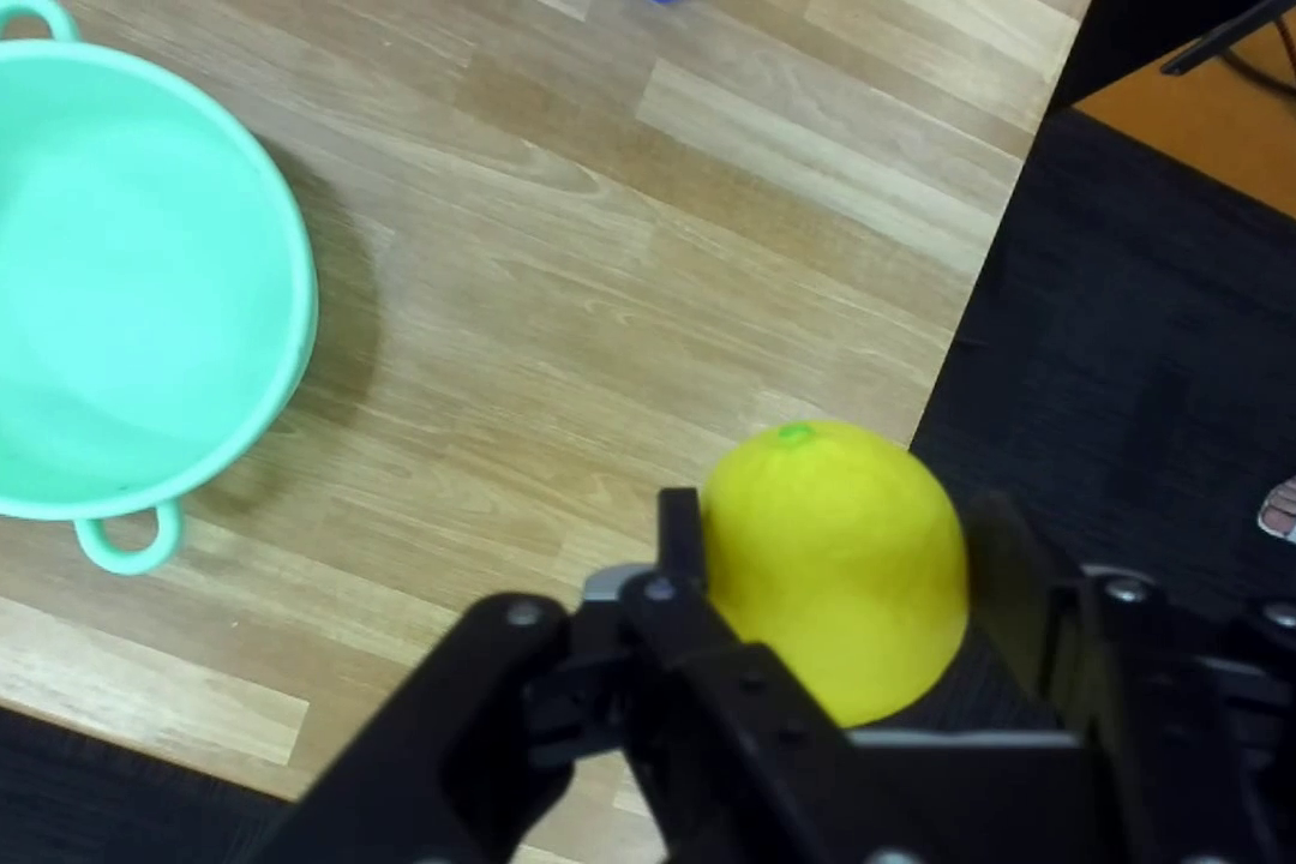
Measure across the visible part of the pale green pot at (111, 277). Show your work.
Actual span ≈ 17.1 cm
Opposite edges: (116, 51), (116, 573)
Span in the image = 573 - 51 = 522 px
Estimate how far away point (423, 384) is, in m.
0.355
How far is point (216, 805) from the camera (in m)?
1.089
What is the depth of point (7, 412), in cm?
32.6
